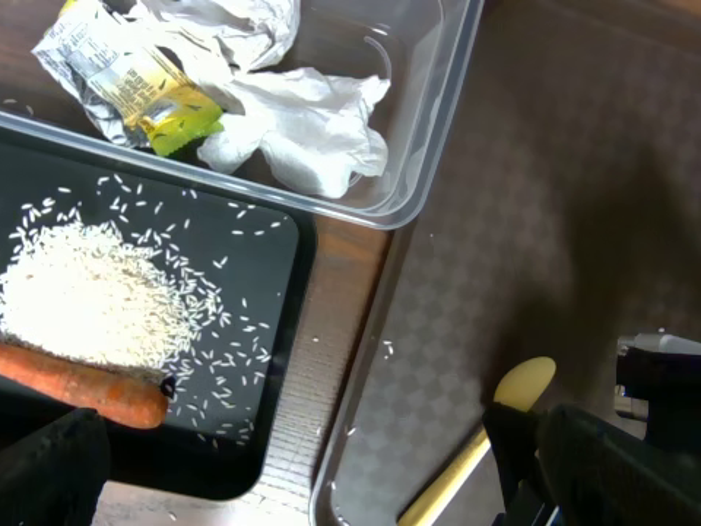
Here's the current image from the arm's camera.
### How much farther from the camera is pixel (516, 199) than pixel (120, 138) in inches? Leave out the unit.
2.0

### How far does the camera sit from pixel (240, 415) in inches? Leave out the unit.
12.3

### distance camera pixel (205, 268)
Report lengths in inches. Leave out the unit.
11.8

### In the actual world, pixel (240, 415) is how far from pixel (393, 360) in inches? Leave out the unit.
4.3

